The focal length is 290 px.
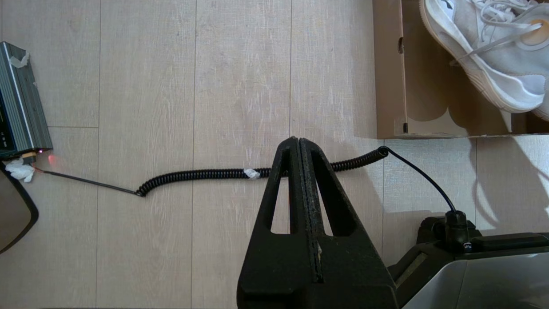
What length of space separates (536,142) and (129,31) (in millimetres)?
935

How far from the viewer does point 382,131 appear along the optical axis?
60.4 centimetres

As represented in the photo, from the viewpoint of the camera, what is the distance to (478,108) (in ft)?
2.09

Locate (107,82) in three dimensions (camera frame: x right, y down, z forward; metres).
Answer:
(-0.360, -0.156, 0.620)

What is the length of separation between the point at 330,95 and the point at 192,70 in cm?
30.5

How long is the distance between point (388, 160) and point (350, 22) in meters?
0.32

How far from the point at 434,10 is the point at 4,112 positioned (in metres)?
0.82

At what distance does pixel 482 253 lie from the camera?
1.287 ft

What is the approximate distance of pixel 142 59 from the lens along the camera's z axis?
625mm

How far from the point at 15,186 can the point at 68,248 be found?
0.555 ft

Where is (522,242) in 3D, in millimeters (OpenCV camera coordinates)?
(342, 122, 395)

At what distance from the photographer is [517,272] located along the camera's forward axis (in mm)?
386

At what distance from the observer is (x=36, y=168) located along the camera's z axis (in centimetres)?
61.2

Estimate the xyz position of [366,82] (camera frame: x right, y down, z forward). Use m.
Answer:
(0.202, -0.157, 0.640)

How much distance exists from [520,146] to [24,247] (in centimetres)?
111.2

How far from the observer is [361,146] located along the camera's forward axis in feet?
2.09

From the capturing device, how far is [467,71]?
1.642ft

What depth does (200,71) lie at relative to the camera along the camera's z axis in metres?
0.63
